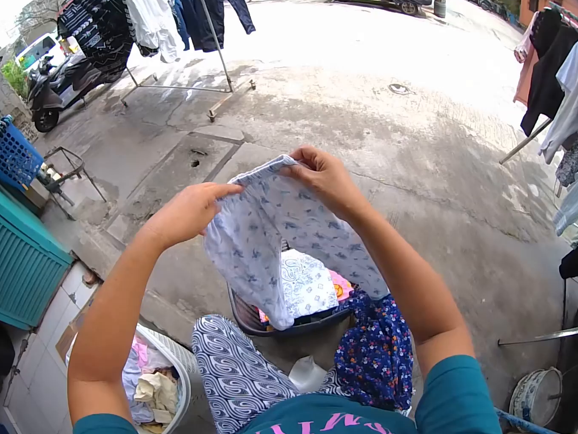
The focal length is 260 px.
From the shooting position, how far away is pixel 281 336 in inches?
37.16

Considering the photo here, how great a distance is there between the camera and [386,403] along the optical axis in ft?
1.272

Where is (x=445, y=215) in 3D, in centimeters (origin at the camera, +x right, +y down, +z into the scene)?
(86.9, -2.1, 126.1)

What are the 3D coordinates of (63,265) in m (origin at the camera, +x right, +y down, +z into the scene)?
(-1.323, 0.276, 1.102)

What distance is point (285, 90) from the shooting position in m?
2.049

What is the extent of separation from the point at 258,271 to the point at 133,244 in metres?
0.275

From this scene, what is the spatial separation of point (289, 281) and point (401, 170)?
1.015 m

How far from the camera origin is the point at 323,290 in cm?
82.1

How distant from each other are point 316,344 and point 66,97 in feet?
13.583

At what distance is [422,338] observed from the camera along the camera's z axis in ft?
0.908

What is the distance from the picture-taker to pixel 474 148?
5.255ft

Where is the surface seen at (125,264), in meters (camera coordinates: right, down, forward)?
(-0.176, 0.050, 0.241)

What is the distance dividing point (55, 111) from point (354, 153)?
3846 mm

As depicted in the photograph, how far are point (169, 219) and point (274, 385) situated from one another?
16.40 inches

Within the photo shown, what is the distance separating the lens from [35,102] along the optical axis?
5.929 ft

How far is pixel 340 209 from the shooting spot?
324 mm

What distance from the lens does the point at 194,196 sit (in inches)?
11.98

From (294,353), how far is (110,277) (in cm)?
87.3
